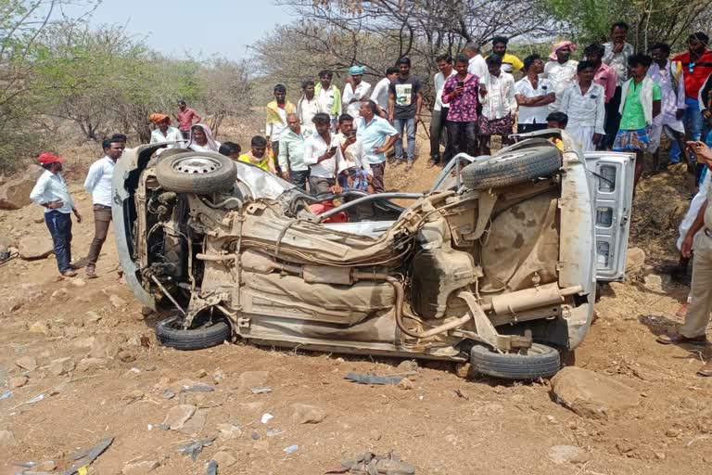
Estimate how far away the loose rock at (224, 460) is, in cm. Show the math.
Edges: (211, 459), (237, 459)
Actual size ≈ 14.4 cm
Apparent size = 237 − 211 = 26 px
Focal length ≈ 610 px
Depth = focal length × actual size ÷ apparent size = 610 × 14.4 ÷ 26 = 337.8 cm
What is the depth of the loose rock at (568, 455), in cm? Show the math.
Edges: (548, 455), (588, 453)
Actual size ≈ 21.6 cm
Apparent size = √((588 − 548)² + (455 − 453)²) = 40 px
Depth = focal length × actual size ÷ apparent size = 610 × 21.6 ÷ 40 = 329.4 cm
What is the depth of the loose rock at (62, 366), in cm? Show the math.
Edges: (48, 369), (75, 362)
Actual size ≈ 22.5 cm
Apparent size = √((75 − 48)² + (369 − 362)²) = 28 px
Depth = focal length × actual size ÷ apparent size = 610 × 22.5 ÷ 28 = 490.2 cm
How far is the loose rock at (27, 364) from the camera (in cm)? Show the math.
Edges: (15, 363), (36, 363)
Actual size ≈ 17.5 cm
Apparent size = 36 − 15 = 21 px
Depth = focal length × actual size ÷ apparent size = 610 × 17.5 ÷ 21 = 508.3 cm
